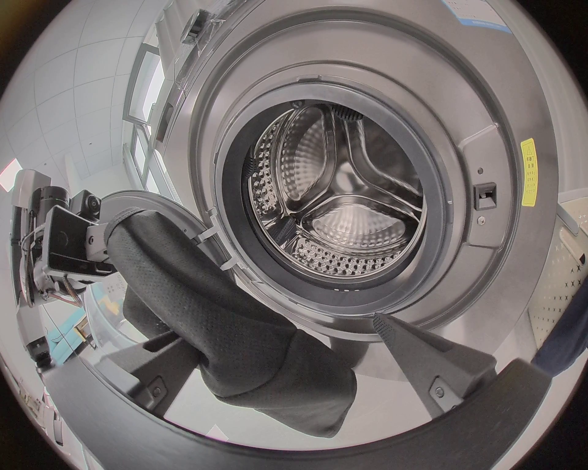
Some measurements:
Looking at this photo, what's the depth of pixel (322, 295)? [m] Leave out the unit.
0.280
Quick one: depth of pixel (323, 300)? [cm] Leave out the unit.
26.6
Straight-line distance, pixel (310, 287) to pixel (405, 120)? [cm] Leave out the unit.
29.1
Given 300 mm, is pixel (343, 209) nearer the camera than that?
no
